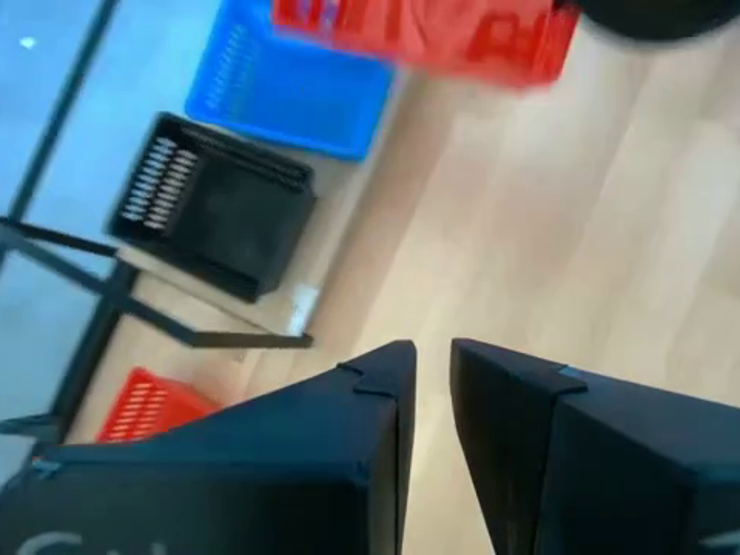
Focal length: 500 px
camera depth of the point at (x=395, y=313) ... 18.2 inches.
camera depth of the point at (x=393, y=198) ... 19.0 inches.
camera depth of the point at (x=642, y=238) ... 16.3 inches.
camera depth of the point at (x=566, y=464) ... 2.3 inches.
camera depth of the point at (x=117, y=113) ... 59.1 inches.
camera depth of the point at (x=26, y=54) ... 65.5 inches.
